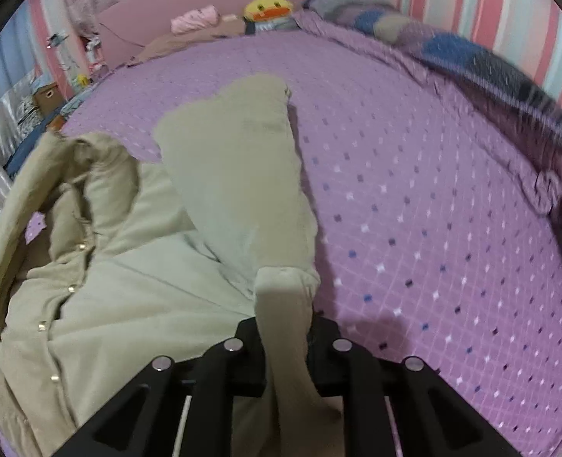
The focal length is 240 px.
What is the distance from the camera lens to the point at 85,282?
0.196 m

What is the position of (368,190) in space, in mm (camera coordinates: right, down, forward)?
(116, -51, 296)

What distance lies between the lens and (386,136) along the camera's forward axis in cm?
35.9

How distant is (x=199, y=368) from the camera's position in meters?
0.063

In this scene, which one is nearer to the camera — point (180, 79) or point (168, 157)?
point (168, 157)

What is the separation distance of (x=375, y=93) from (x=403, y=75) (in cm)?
21.8

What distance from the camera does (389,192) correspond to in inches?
11.51

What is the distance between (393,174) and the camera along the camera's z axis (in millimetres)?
310

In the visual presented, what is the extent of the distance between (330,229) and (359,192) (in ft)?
0.236

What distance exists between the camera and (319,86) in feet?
1.553

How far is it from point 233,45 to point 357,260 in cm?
104.6

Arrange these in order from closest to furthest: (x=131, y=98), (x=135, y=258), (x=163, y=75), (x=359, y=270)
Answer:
(x=135, y=258), (x=359, y=270), (x=131, y=98), (x=163, y=75)

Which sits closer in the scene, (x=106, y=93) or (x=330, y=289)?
(x=330, y=289)

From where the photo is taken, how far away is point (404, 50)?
0.507 m

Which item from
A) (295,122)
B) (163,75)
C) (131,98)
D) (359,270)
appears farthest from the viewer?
(163,75)

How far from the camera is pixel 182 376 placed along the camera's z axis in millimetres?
62

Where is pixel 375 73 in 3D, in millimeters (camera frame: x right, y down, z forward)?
(261, -439, 525)

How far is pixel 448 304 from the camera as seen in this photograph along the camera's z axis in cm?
20.4

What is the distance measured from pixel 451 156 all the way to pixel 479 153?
0.102 metres

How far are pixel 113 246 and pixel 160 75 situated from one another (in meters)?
0.799

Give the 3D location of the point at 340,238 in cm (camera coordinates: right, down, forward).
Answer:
(6.8, 1.1, 26.1)

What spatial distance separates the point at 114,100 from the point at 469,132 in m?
1.094

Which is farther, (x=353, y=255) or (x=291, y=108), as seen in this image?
(x=291, y=108)
